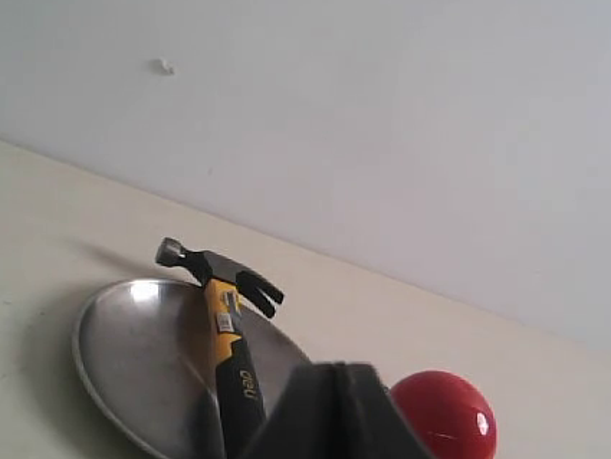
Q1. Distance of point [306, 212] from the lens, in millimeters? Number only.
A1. 766

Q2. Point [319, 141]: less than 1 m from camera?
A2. Yep

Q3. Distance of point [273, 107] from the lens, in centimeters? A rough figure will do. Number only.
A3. 69

